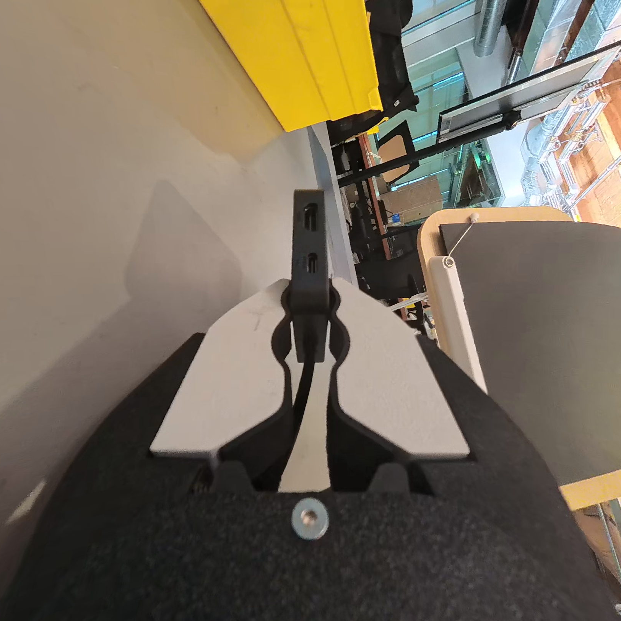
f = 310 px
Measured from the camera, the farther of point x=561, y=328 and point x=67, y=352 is point x=561, y=328.
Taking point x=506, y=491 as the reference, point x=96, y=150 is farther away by 5.0 cm.
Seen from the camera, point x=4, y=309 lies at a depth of 7.3 cm.
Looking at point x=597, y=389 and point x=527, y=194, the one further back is point x=527, y=194.
